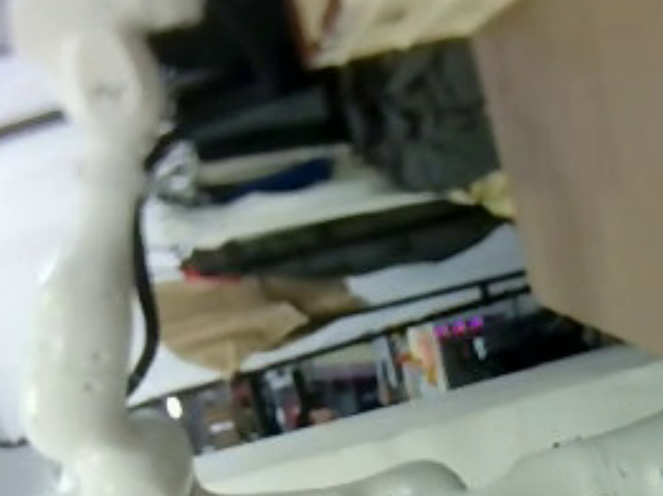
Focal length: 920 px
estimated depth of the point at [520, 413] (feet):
7
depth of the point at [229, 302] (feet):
7
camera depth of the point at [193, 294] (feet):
7
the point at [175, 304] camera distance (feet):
7
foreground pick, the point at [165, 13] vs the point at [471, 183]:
point at [165, 13]
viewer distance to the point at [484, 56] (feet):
4
